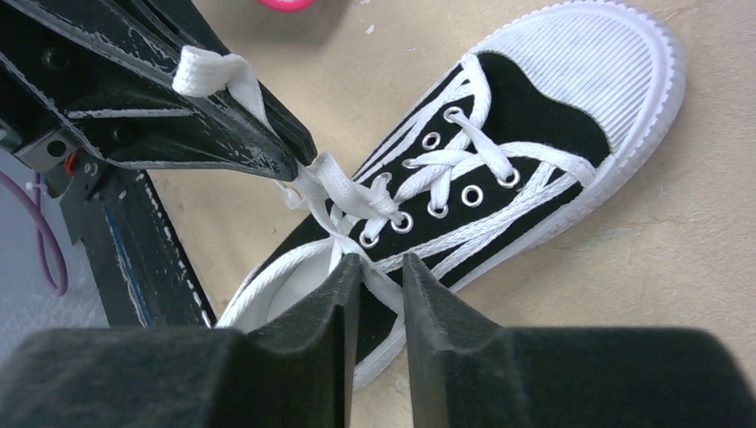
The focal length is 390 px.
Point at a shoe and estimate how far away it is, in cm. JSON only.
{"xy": [539, 124], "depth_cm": 15.3}
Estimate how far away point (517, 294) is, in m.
0.19
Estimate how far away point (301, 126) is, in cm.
12.8
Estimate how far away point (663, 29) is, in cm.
13.8
